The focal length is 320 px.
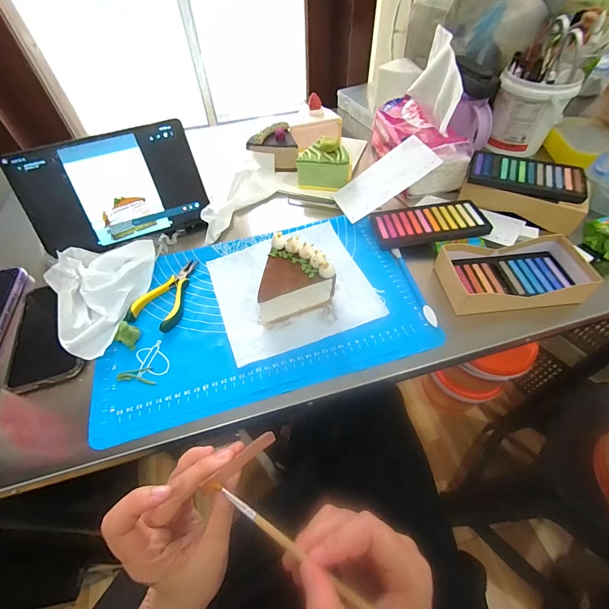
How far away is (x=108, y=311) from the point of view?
396 mm

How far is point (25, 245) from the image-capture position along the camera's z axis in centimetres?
53.1

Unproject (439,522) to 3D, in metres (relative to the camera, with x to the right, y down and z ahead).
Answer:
(0.177, 0.285, 0.421)

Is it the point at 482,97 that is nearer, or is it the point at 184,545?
the point at 184,545

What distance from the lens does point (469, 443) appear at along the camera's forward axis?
1004 mm

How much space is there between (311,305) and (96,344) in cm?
26.1

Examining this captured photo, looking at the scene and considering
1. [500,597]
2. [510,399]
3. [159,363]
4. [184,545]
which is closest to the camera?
[184,545]

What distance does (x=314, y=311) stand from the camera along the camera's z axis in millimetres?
412

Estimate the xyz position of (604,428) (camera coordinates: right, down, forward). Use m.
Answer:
(0.513, 0.213, 0.550)

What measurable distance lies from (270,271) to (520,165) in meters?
0.43

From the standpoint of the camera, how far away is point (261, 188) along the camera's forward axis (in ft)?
1.86

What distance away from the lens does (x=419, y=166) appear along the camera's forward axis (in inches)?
19.05

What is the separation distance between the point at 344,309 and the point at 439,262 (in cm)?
14.6

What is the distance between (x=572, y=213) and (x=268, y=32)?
1694 mm

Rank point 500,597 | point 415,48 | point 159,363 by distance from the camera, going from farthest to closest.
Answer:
point 500,597, point 415,48, point 159,363

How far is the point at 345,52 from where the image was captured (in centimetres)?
80.1

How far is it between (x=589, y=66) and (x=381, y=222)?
1.617 ft

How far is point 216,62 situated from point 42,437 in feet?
6.42

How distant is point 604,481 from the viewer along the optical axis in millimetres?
528

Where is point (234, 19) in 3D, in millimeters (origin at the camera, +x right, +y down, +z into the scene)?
(-329, -1348, 1521)

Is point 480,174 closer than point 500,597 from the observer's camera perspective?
Yes

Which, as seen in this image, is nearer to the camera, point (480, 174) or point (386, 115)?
point (480, 174)

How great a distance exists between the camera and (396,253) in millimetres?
468
